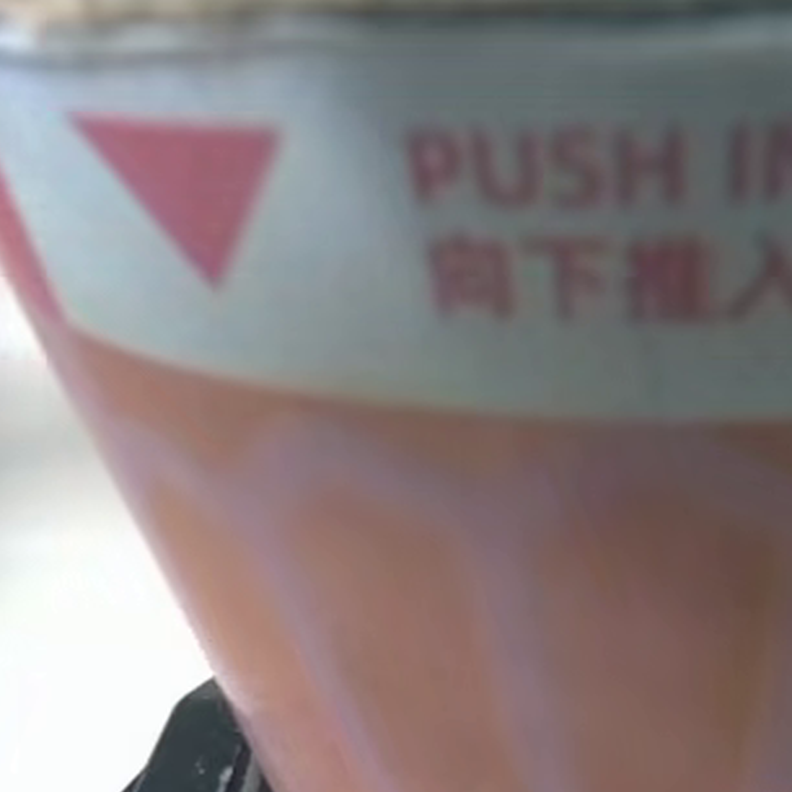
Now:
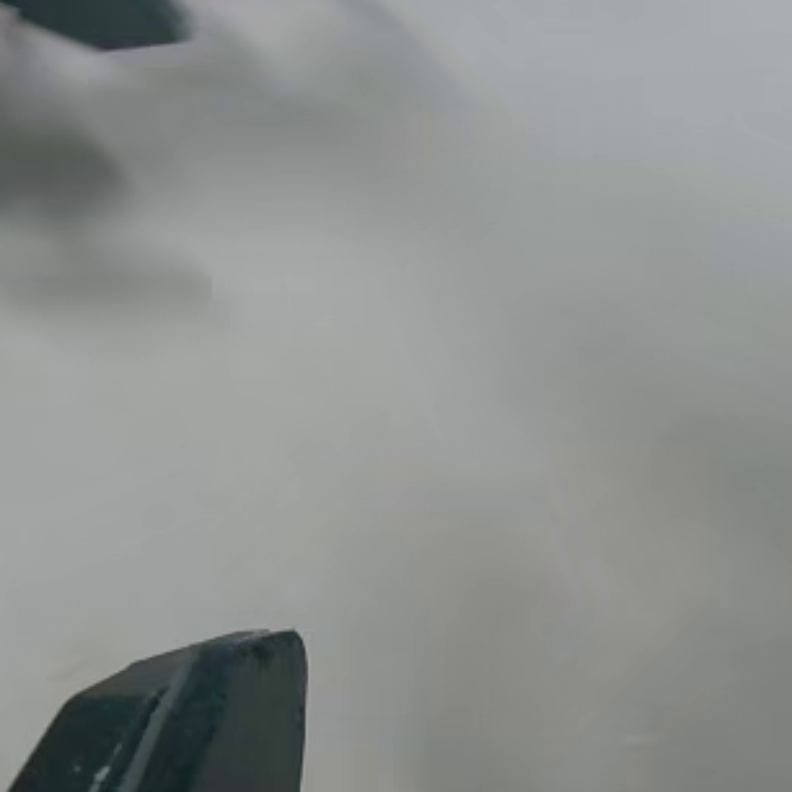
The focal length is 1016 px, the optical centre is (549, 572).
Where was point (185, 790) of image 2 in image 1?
on the gripper
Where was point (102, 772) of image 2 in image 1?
on the gripper
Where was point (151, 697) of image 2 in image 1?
on the gripper
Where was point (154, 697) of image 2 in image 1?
on the gripper
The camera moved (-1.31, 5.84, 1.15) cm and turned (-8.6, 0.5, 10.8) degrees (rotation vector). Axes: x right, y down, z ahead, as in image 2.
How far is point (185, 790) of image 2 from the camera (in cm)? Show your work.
Same point in image 1: it moves with the camera, so can't triangulate
Depth by eye ≈ 6.5 cm
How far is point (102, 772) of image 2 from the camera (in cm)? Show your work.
Same point in image 1: it moves with the camera, so can't triangulate
Depth by eye ≈ 6.5 cm
